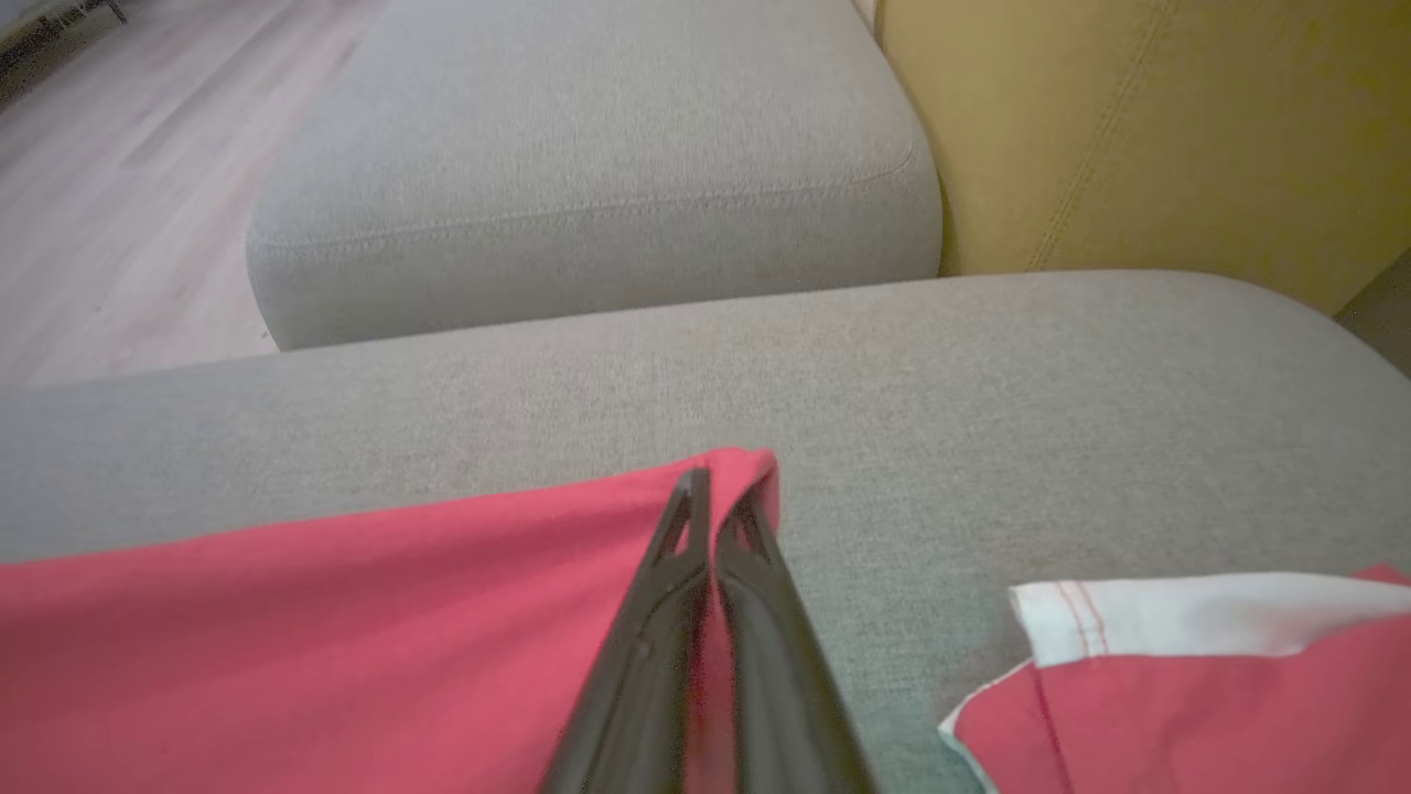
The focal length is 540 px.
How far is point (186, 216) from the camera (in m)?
1.05
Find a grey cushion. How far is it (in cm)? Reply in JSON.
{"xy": [566, 156], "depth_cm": 38.2}
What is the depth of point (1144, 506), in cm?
18.3
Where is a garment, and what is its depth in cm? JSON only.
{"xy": [1207, 682], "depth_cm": 11.9}
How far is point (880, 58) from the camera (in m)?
0.46
